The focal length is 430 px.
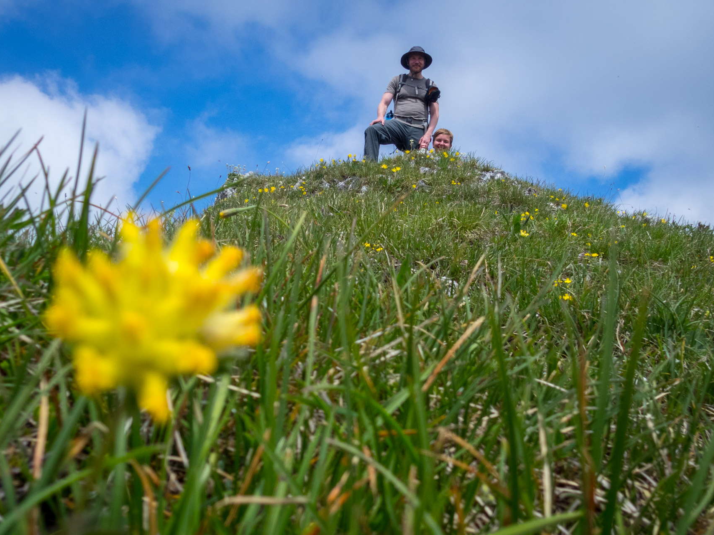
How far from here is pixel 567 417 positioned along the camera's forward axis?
1.15 m

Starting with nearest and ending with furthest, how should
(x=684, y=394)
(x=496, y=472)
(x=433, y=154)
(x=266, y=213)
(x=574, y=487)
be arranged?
(x=496, y=472), (x=574, y=487), (x=266, y=213), (x=684, y=394), (x=433, y=154)

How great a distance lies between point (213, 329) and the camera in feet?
1.52

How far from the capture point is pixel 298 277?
1.08m

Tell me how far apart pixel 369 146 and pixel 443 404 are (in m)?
10.4

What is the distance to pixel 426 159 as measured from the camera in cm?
975

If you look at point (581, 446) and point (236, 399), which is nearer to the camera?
point (581, 446)

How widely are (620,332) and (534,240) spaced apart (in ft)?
5.59

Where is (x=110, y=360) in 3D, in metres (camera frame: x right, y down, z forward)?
(-0.24, 0.09, 0.42)

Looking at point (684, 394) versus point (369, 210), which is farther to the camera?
point (369, 210)

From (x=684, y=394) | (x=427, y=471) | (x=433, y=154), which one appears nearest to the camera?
(x=427, y=471)

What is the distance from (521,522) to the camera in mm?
865

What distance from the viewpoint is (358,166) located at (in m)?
9.21

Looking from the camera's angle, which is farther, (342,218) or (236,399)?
(342,218)

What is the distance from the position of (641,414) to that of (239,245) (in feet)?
5.71

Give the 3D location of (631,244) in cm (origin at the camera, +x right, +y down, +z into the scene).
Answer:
(299, -25, 472)

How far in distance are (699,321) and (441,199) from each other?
175 inches

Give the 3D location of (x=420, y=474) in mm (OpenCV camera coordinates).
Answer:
(122, 397, 824)

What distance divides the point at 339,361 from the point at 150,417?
17.6 inches

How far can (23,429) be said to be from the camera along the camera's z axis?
2.81ft

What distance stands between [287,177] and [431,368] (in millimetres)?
9450

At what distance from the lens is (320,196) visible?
240 inches

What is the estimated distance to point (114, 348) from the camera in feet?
1.38
